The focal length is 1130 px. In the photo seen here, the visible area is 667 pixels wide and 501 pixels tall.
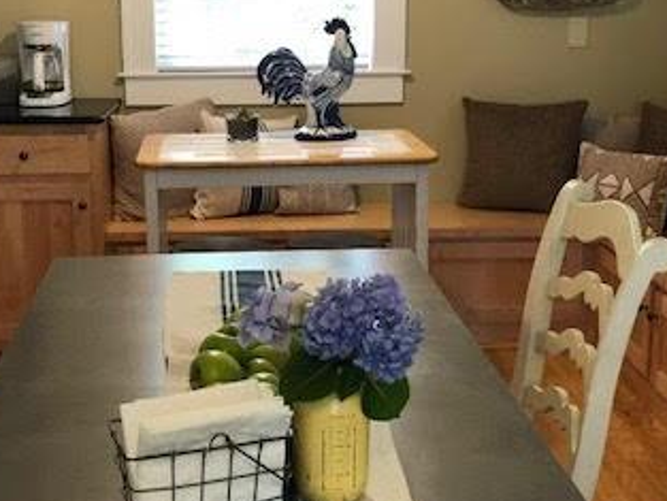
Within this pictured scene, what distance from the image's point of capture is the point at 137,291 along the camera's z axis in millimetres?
2073

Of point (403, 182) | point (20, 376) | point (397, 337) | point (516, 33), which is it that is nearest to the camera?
point (397, 337)

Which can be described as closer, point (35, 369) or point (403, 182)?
point (35, 369)

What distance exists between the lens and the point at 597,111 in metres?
4.53

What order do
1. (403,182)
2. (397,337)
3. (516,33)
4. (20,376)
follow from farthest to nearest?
(516,33), (403,182), (20,376), (397,337)

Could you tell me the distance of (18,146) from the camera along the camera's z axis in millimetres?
3836

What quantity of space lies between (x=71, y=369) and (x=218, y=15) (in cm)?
284

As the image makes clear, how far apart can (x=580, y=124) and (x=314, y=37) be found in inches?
42.4

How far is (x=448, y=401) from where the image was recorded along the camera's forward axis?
1.58 m

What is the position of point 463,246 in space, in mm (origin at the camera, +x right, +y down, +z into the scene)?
(466, -17, 4101)

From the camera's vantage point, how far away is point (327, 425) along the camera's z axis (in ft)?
4.03

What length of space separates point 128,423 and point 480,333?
10.1 feet

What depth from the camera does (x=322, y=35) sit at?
171 inches

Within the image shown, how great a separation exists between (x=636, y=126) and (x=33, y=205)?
226cm

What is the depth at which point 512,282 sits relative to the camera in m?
4.16

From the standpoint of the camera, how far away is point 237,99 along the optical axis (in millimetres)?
4380

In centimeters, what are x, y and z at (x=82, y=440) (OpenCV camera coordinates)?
(-32, 24, 145)

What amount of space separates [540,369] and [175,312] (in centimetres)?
64

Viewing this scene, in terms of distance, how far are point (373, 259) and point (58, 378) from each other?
839 mm

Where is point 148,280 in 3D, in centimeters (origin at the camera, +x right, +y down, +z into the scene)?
(-35, 6, 214)

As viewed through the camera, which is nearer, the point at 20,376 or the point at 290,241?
the point at 20,376

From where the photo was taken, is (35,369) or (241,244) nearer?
(35,369)

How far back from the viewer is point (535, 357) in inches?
77.6
